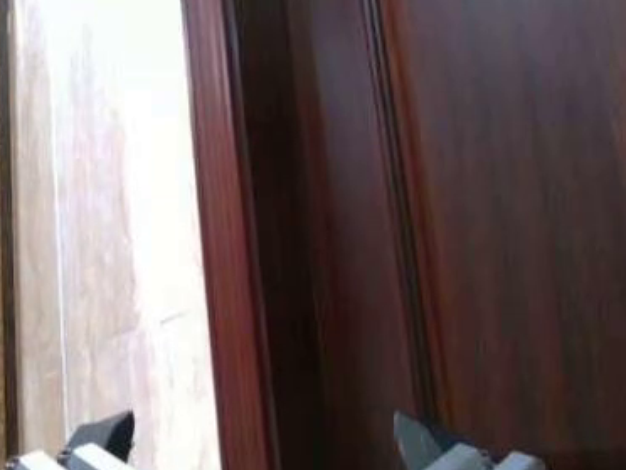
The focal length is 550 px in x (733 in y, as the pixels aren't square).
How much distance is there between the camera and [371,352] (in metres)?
0.633

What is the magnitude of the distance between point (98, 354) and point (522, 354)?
1.970ft

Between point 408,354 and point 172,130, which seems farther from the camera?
point 172,130

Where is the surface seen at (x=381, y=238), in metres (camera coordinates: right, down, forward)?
(0.074, 0.003, 0.638)

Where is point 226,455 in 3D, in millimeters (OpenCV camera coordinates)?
(-98, 184, 599)

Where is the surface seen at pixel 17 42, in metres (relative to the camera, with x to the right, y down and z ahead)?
(-0.572, -0.280, 0.991)

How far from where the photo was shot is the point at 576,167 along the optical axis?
1.742ft

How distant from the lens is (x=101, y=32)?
34.46 inches

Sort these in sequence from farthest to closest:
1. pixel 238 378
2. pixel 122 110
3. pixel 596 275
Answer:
1. pixel 122 110
2. pixel 238 378
3. pixel 596 275

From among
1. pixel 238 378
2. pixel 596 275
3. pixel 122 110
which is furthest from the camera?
pixel 122 110

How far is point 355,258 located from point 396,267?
52 mm

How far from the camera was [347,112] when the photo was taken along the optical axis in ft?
2.221

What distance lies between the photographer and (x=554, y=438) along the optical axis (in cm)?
52.2

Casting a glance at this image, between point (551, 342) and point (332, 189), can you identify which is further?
point (332, 189)

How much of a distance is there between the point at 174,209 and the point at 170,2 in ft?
0.751

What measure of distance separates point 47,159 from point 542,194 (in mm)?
810

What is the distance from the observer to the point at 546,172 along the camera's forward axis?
54.5 cm

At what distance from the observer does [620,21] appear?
20.47 inches

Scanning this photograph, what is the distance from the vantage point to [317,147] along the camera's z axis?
0.700m

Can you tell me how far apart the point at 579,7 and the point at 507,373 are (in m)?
0.262

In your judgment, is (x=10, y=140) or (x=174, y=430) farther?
(x=10, y=140)

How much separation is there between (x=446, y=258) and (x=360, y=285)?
103 mm

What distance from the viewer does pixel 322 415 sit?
25.80 inches
